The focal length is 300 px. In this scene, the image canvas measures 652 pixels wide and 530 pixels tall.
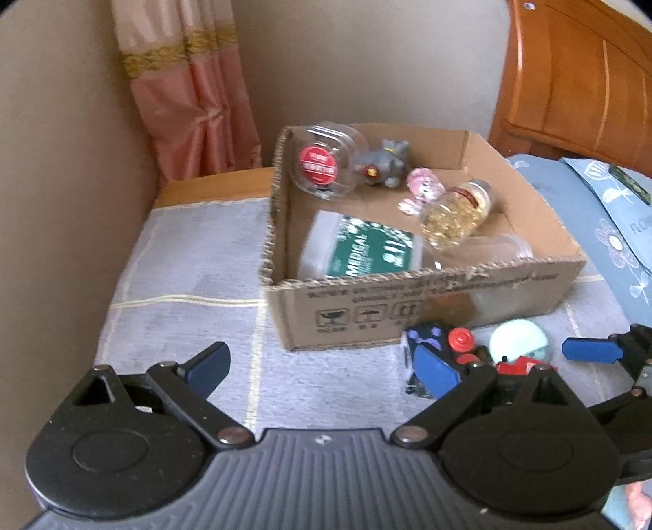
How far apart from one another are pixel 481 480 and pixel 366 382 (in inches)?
6.65

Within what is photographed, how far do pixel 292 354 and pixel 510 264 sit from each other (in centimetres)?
16.7

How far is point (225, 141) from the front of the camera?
1.986 ft

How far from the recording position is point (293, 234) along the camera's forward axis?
0.940 feet

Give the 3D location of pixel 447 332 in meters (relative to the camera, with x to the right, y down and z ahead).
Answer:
(0.089, 0.042, 0.202)

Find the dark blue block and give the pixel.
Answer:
(428,338)

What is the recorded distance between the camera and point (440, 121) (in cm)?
81.6

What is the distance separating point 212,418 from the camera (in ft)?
0.211

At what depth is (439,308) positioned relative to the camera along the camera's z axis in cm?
19.5

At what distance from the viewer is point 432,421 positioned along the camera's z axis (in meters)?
0.062

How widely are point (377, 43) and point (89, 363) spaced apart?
99.7 centimetres

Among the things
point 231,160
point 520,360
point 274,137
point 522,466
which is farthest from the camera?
point 274,137

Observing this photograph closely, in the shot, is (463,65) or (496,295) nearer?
(496,295)

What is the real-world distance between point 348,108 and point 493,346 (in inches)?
31.88

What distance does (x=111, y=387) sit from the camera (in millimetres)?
69

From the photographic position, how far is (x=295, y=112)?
2.664ft

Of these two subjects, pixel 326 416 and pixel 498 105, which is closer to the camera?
pixel 326 416

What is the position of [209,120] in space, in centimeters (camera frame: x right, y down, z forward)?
(-22.9, -30.8, 52.6)
